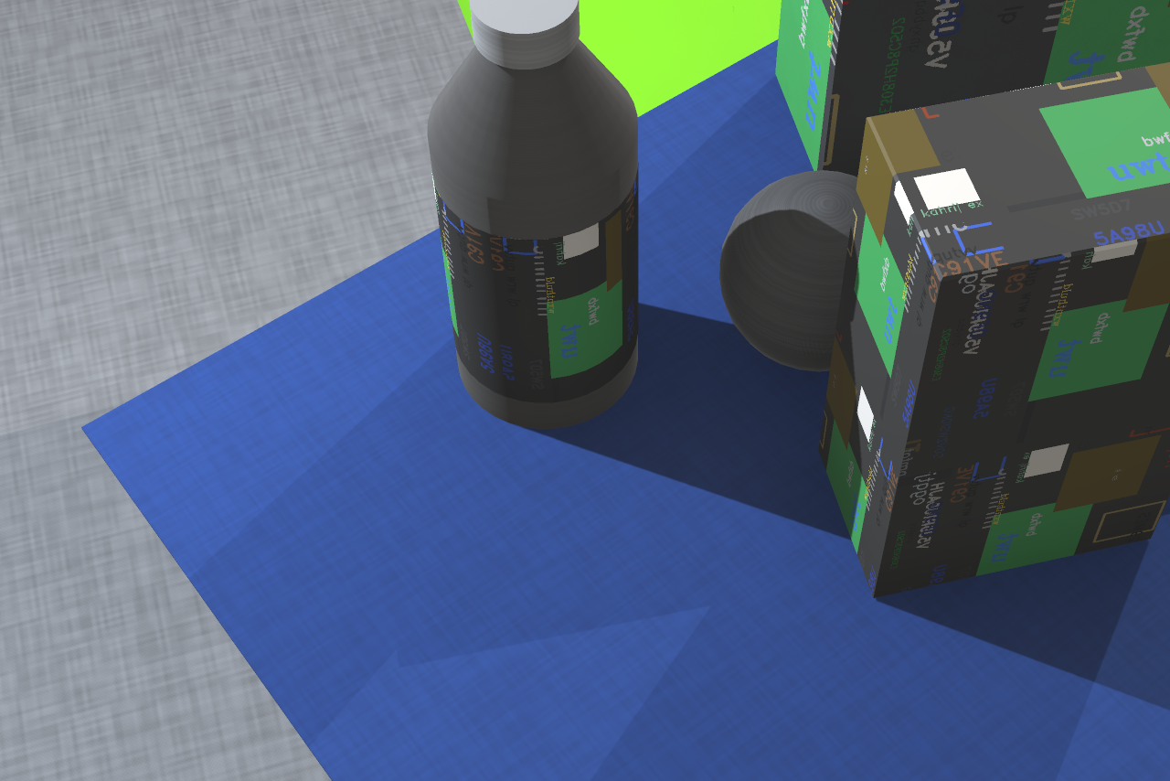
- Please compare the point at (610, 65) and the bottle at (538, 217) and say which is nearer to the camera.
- The bottle at (538, 217)
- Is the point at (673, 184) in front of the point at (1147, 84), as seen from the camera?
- Nope
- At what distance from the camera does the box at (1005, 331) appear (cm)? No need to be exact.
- Around 46 cm
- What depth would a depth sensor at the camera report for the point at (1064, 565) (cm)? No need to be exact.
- Around 57 cm
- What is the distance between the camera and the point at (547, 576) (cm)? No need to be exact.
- Around 57 cm
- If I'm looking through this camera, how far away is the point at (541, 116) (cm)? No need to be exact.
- Around 50 cm
